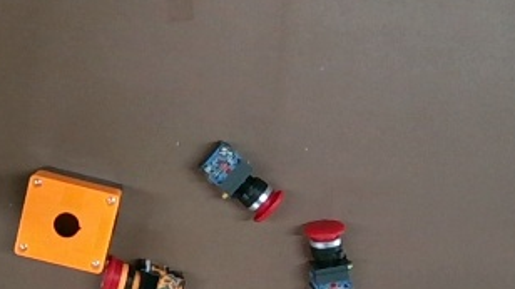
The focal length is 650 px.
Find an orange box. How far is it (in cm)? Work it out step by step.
Pixel: (71, 211)
Opposite edges: (21, 209), (112, 231)
Size in the image = √((112 - 21)² + (231 - 209)²) = 94 px
Physical size ≈ 8.0 cm
Distance = focal length · physical size / size in the image = 650 · 8.0 / 94 = 55.3 cm
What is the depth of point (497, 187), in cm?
61.6
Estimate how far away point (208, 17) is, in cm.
58.0
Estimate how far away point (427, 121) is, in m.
0.602
